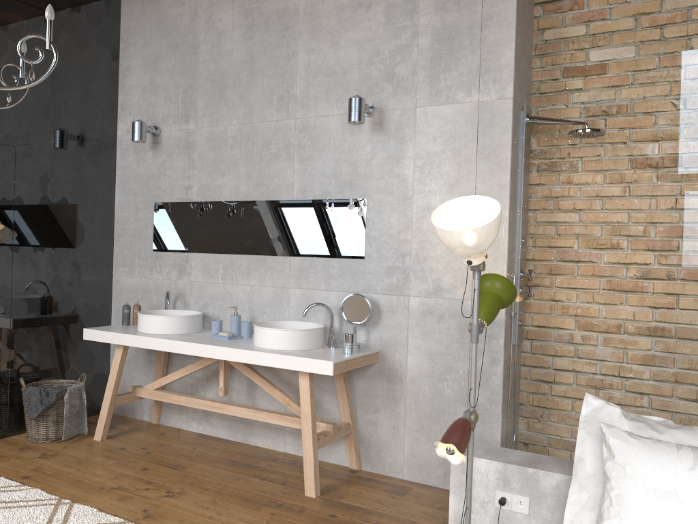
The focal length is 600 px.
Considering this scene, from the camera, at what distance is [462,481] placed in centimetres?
259

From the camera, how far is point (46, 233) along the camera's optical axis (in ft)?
14.3

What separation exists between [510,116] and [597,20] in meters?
0.51

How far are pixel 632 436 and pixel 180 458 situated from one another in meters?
2.81

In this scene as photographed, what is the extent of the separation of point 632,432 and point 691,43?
1.52 m

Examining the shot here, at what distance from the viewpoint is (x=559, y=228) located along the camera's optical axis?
8.54 ft

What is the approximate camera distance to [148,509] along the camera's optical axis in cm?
309

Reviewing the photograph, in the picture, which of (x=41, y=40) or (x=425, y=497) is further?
(x=41, y=40)

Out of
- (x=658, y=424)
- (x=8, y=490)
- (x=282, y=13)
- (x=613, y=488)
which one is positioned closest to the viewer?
(x=613, y=488)

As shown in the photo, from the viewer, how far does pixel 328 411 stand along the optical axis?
3.89 meters

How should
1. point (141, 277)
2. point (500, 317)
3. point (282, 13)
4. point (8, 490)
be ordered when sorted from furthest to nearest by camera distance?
point (141, 277) > point (282, 13) > point (8, 490) > point (500, 317)

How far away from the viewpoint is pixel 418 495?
3393 mm

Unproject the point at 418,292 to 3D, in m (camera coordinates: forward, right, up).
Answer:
(3.60, 0.42, -0.18)

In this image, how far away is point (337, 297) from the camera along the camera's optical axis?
12.7ft

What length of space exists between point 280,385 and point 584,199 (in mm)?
2371

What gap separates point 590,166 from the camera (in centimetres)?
255

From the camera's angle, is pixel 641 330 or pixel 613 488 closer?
pixel 613 488

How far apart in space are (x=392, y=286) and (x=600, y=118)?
1580 mm

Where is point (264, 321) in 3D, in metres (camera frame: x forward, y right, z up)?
(3.86, -0.54, -0.38)

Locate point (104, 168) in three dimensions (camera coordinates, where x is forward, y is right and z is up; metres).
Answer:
(4.78, -1.93, 0.74)

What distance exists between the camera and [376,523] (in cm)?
302

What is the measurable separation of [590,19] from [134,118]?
3509 mm

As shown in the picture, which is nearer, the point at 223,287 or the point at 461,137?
the point at 461,137
